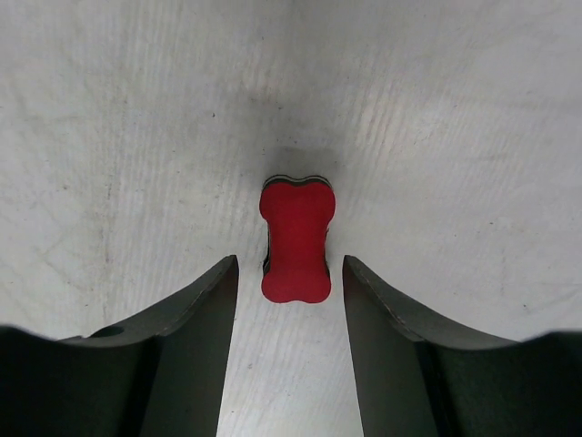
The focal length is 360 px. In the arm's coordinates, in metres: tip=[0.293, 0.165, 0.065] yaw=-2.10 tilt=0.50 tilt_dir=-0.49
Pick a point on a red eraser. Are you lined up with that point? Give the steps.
Red eraser: pixel (297, 207)
Where the gripper would land: (290, 234)
Offset right in the image ≈ 0.004 m
Offset up in the image ≈ 0.014 m
Image right, in the arm's axes = (cos(yaw), sin(yaw)) = (cos(-2.10), sin(-2.10)) = (-0.505, -0.863)
Image up, in the arm's axes = (-sin(yaw), cos(yaw)) = (0.863, -0.505)
Move = offset right × image right + offset up × image up = 0.004 × (-0.505, -0.863) + 0.014 × (0.863, -0.505) = (0.010, -0.011) m
Target = tip + move = (0.293, 0.165) + (0.010, -0.011) = (0.303, 0.154) m
Distance to move = √(0.010² + (-0.011)²) = 0.015 m
Lined up (within 0.02 m)? 0.015 < 0.02, so yes
